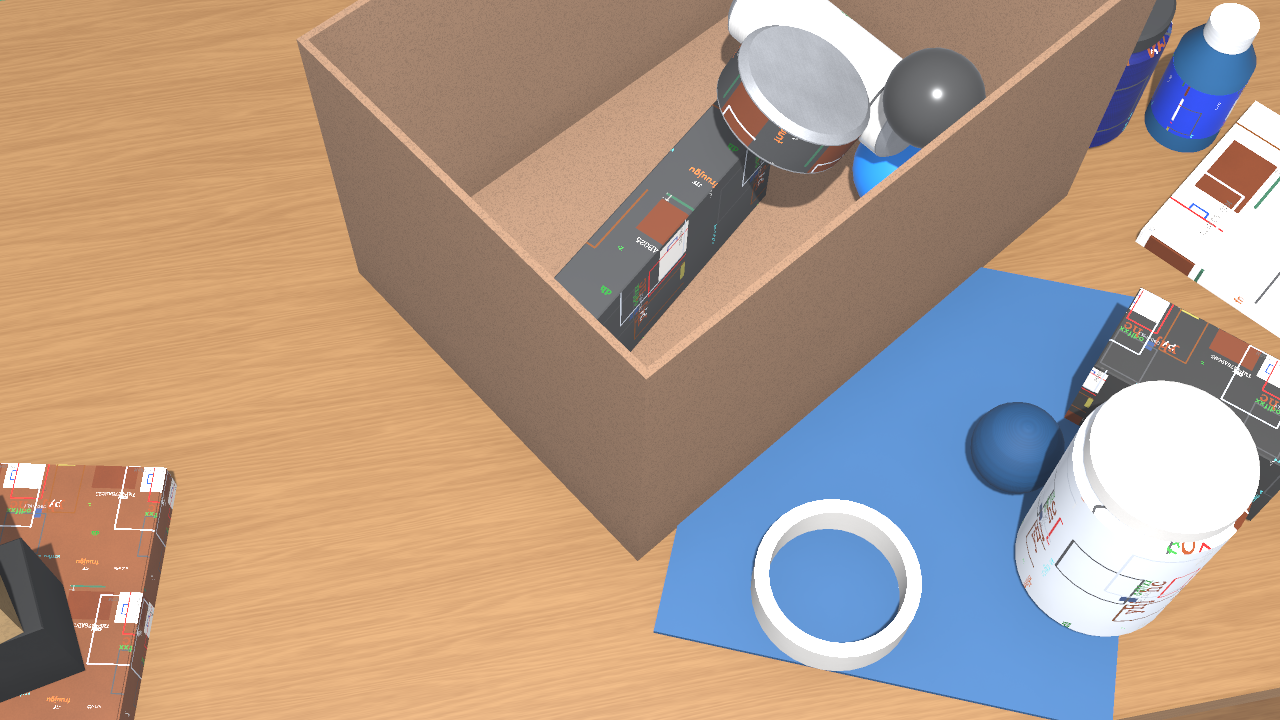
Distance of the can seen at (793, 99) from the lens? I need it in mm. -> Somewhere near 842mm.
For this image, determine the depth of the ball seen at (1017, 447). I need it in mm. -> It's about 851mm away.
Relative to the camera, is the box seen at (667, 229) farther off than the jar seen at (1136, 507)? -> Yes
